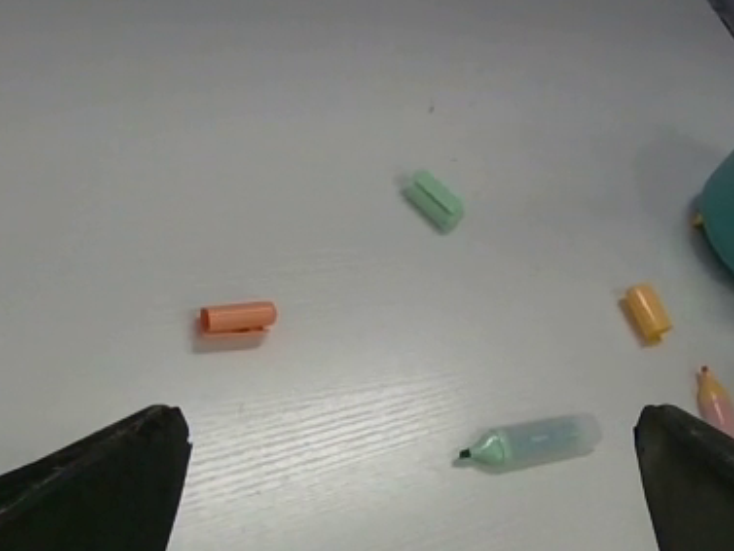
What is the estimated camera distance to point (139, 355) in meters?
0.417

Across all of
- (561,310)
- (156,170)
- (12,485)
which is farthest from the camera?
(561,310)

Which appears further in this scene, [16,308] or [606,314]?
[606,314]

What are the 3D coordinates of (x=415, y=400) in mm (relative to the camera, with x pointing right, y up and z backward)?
(30, -75, -455)

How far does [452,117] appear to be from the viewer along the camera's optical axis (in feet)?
1.996

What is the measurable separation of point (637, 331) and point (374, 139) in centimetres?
23.9

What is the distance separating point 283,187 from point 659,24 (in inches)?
20.24

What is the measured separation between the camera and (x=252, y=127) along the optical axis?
533 millimetres

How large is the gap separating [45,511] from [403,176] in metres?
0.471

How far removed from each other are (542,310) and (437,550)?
195 mm

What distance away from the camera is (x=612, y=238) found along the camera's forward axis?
0.594 meters

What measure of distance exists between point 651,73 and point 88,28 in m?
0.512

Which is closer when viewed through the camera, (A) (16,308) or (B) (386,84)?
(A) (16,308)

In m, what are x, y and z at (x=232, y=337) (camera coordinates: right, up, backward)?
(-0.075, -0.036, -0.440)

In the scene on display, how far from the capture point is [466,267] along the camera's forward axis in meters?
0.527

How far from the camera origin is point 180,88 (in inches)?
20.91

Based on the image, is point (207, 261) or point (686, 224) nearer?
point (207, 261)

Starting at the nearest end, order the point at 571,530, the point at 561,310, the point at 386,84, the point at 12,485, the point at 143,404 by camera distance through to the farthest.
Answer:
the point at 12,485
the point at 143,404
the point at 571,530
the point at 561,310
the point at 386,84

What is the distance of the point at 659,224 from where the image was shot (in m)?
0.622

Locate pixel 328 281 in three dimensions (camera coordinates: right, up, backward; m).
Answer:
(-0.023, -0.004, -0.483)

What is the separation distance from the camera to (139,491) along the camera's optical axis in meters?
0.130

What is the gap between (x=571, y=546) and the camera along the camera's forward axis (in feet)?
1.420

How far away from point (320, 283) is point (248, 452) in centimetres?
12.1
